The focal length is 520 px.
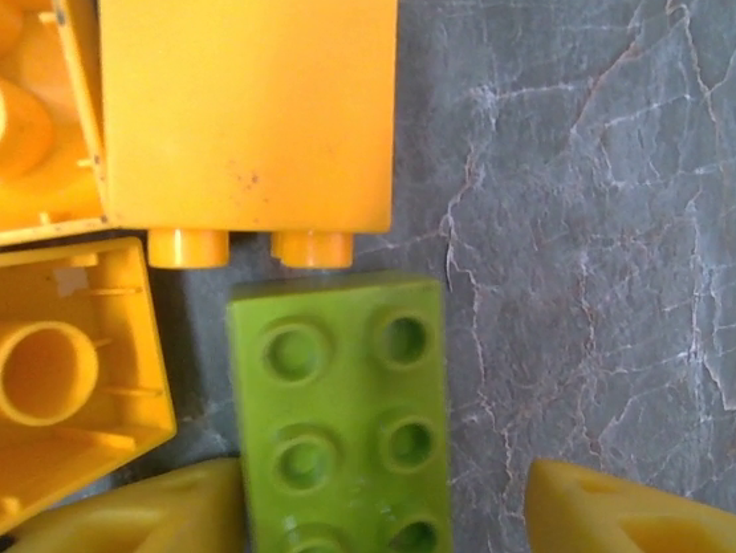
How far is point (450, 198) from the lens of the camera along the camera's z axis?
9.9 centimetres

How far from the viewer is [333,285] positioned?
78 millimetres

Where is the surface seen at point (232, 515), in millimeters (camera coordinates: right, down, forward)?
(-21, 37, 79)

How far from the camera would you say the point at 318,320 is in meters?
0.073

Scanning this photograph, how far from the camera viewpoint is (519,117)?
0.101 m

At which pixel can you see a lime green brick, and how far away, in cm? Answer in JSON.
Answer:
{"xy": [342, 427], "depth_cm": 7.6}

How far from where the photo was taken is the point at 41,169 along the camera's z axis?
0.070 metres

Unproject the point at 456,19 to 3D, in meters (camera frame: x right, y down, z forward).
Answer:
(0.016, -0.047, 0.096)

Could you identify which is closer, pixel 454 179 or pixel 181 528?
pixel 181 528

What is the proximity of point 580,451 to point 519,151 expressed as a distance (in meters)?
0.067

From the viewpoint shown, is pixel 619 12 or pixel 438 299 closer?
pixel 438 299

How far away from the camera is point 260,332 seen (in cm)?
7.1

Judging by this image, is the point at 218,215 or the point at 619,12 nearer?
the point at 218,215

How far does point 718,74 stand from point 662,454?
0.088 m

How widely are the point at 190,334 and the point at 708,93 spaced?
0.119 metres

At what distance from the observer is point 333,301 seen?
0.073 metres

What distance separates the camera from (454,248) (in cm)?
10.0

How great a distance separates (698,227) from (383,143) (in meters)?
0.090
